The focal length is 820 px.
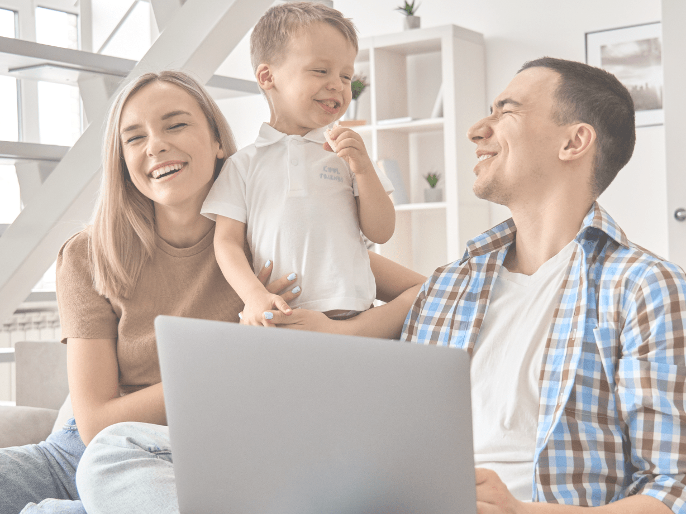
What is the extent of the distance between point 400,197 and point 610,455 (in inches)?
130

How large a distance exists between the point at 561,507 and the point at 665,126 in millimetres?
2643

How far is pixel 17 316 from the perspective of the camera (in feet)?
13.9

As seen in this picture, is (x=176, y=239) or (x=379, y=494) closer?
(x=379, y=494)

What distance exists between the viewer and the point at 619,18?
394 centimetres

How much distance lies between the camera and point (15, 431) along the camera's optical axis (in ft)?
6.23

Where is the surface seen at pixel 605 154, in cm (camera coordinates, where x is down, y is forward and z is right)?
(-18, 143, 46)

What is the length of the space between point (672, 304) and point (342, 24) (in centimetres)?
83

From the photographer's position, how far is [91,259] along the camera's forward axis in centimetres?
153

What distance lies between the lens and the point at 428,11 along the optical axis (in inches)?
180

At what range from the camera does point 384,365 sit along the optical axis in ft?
2.32

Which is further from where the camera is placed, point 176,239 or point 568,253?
point 176,239

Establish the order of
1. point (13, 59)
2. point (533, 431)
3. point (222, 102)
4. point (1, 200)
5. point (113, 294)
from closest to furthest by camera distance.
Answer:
point (533, 431) < point (113, 294) < point (13, 59) < point (1, 200) < point (222, 102)

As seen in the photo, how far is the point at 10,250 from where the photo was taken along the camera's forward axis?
2271 mm

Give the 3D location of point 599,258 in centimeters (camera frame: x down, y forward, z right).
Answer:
(0, 125, 39)

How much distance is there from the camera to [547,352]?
4.01ft

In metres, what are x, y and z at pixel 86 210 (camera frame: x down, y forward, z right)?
(-0.13, 2.28, -0.71)

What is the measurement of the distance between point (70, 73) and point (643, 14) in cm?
277

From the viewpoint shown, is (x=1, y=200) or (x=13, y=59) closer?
(x=13, y=59)

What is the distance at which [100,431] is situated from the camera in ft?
4.53

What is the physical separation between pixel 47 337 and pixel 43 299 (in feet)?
5.29

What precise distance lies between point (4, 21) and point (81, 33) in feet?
7.60

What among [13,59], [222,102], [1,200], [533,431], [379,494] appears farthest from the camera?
[222,102]
